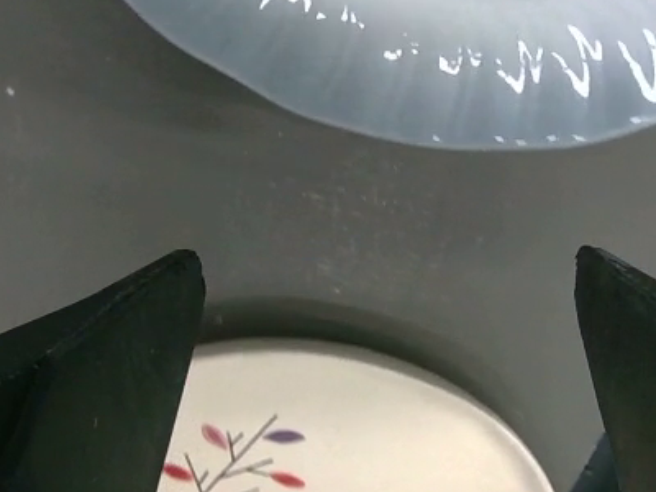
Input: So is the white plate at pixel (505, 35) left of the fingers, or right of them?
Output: Right
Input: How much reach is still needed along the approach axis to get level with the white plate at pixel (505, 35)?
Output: 1.3 in
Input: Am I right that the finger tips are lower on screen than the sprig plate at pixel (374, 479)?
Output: No
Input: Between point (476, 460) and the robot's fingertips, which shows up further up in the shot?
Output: The robot's fingertips
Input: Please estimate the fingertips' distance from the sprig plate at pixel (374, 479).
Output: 4.6 in
